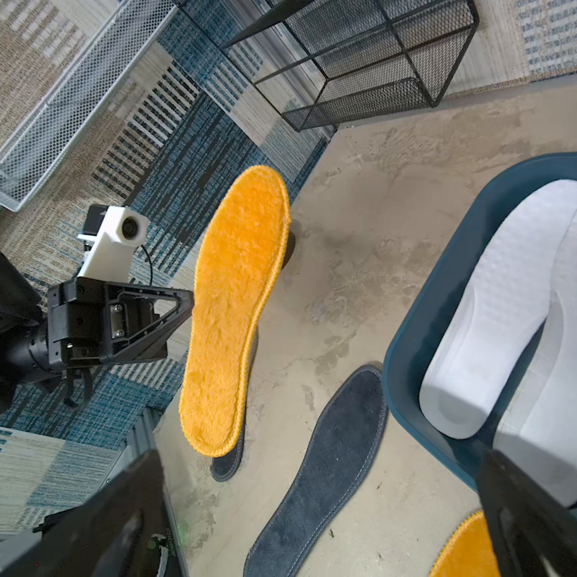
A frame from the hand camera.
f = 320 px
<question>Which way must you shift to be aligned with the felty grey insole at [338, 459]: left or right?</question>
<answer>Right.</answer>
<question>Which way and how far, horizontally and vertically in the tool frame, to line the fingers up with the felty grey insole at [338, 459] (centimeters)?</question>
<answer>1.6 centimeters to the right, 21.8 centimeters down.</answer>
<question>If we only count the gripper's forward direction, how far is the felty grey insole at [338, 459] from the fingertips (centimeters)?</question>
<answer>Around 16.7 centimeters.</answer>
